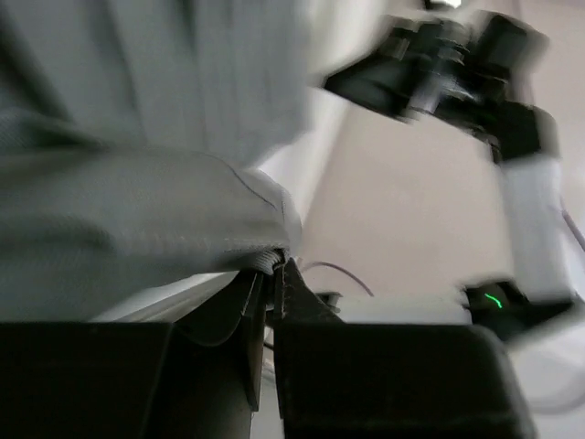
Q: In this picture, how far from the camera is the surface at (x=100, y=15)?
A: 13.9 cm.
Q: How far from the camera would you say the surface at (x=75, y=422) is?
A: 2.9 cm.
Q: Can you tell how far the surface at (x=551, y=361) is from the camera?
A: 106.2 cm.
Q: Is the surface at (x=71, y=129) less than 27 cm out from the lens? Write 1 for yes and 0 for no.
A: 1
